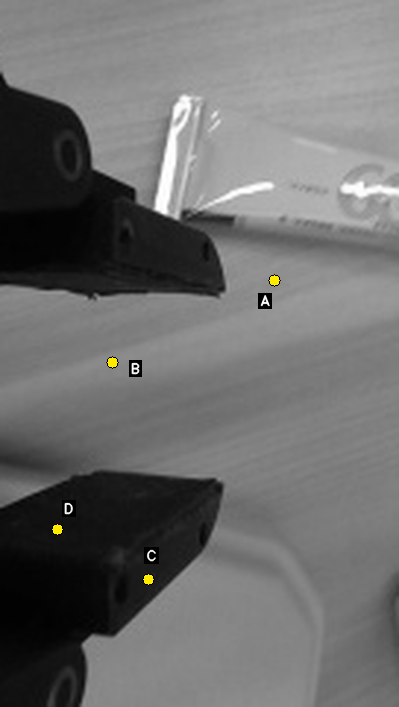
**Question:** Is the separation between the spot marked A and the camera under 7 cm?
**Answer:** No.

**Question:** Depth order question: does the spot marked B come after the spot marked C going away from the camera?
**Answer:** Yes.

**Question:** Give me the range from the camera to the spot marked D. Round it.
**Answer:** 8 cm or so.

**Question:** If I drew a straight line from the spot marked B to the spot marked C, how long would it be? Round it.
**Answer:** Just about 10 cm.

